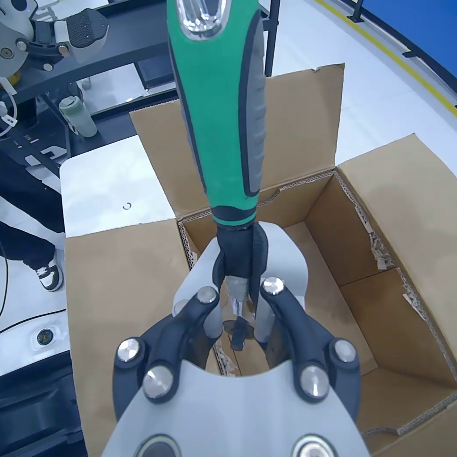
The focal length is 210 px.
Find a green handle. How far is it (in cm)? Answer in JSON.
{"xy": [219, 74], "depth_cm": 5.5}
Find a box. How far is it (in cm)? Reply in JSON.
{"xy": [412, 276], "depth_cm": 22.8}
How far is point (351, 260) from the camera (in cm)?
31.1
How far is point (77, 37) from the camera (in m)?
0.187
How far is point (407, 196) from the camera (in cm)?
25.5
